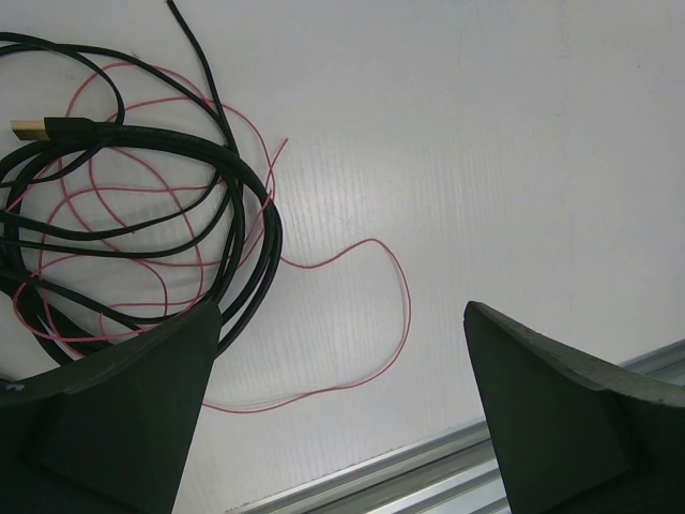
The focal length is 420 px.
pixel [105, 358] distance from viewpoint (inches) = 3.7
pixel [537, 81] z-depth (inches) = 12.2
pixel [95, 175] distance to camera (inches) = 8.5
